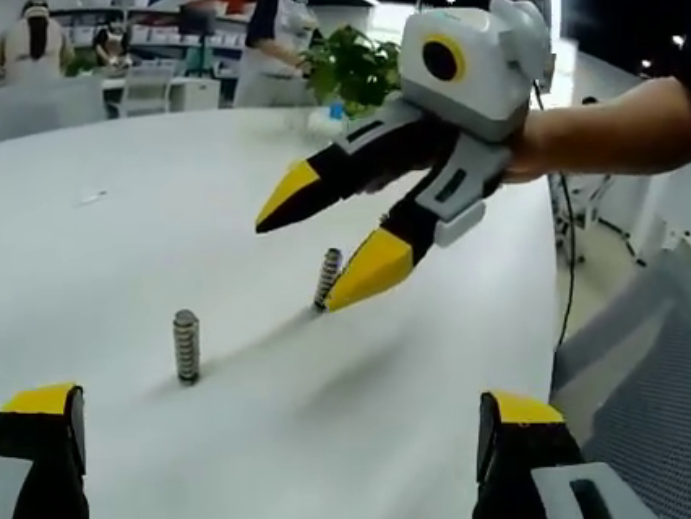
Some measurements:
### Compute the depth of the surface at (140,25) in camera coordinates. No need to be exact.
Roughly 3.21 m

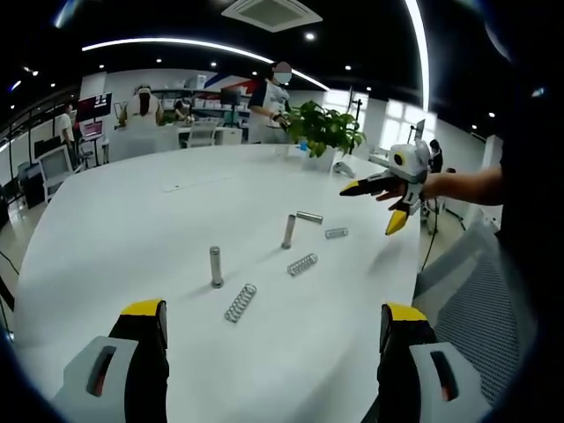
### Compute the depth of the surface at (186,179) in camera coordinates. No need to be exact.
Roughly 0.52 m

